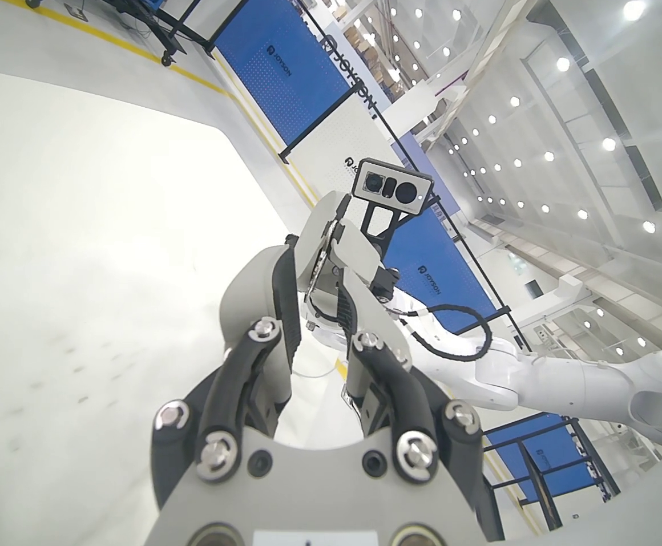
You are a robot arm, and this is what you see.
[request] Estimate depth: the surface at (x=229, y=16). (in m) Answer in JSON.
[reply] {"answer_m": 2.721}
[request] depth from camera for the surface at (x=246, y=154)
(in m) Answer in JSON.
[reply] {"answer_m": 2.410}
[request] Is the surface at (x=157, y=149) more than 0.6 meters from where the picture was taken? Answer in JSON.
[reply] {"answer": false}
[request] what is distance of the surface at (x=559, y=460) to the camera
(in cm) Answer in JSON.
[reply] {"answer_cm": 309.0}
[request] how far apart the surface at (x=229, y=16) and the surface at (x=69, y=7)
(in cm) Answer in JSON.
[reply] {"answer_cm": 186.1}
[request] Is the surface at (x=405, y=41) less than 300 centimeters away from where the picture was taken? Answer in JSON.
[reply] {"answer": false}
